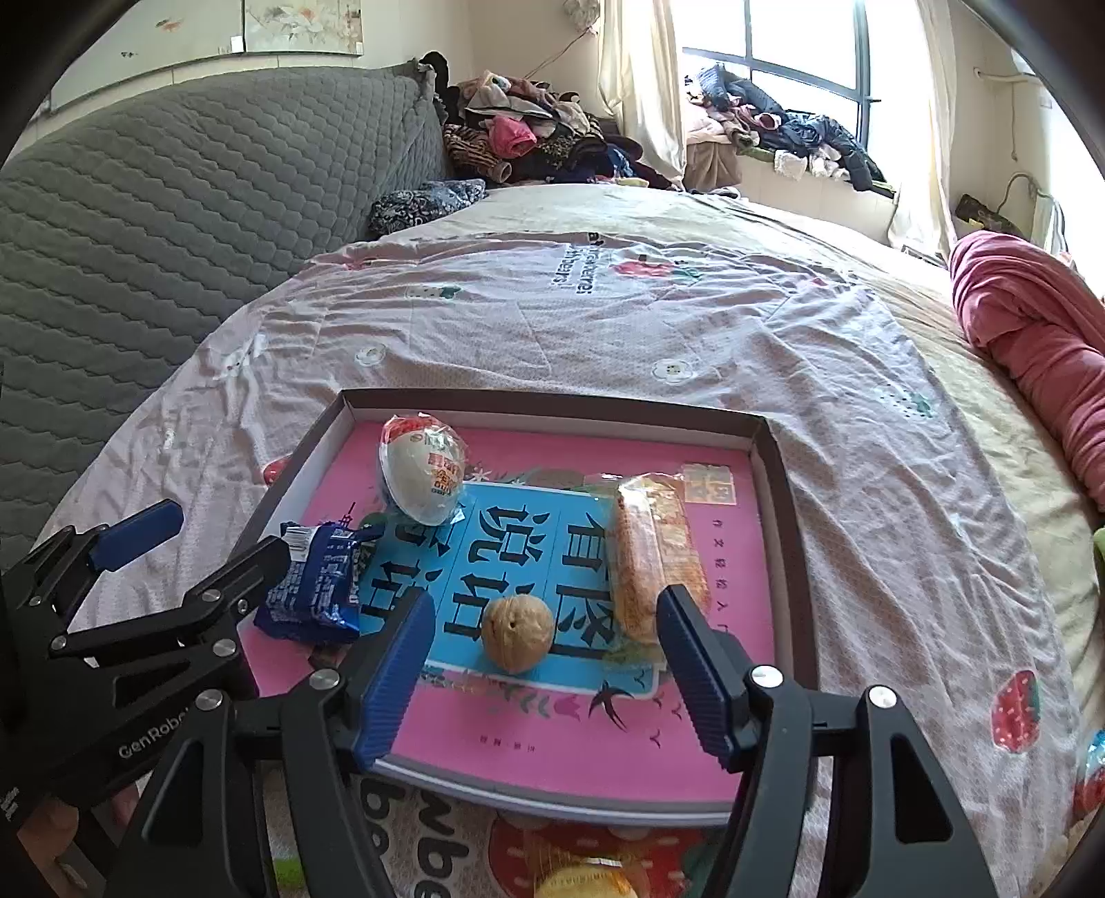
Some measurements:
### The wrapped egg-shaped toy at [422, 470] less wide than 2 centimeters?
No.

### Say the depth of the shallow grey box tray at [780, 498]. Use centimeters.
Roughly 21.6 centimeters.

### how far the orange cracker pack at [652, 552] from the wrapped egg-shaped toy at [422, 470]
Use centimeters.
Roughly 12.3 centimeters.

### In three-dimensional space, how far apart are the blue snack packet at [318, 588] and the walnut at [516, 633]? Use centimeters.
Roughly 10.7 centimeters.

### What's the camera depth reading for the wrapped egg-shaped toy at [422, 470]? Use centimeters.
Roughly 21.4 centimeters.

